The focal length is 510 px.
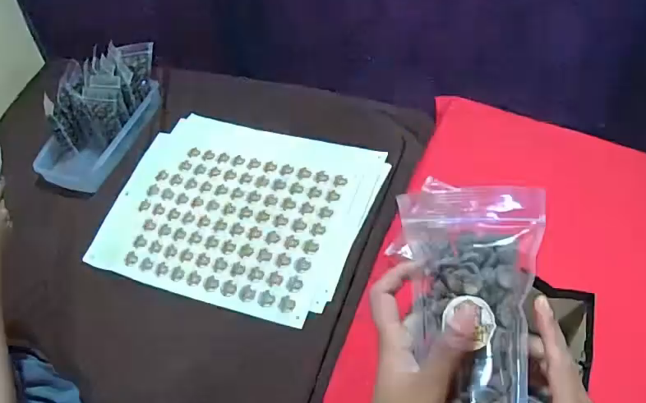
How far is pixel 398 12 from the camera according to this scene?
889 mm

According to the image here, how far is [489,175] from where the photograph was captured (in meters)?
0.848

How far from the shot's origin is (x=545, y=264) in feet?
2.342

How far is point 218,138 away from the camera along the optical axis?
1.082 metres

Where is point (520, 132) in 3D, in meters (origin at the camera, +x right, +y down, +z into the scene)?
(0.366, -0.141, 0.904)

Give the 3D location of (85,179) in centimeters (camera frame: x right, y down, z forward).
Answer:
(-53.2, -7.3, 103.0)

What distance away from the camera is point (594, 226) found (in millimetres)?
749

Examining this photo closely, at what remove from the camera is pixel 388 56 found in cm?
96.5

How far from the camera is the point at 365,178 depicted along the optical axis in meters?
0.952

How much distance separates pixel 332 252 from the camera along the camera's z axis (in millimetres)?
871

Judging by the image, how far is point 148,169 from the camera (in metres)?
1.056

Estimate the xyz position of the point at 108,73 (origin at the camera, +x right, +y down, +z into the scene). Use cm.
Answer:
(-49.8, -30.1, 104.8)
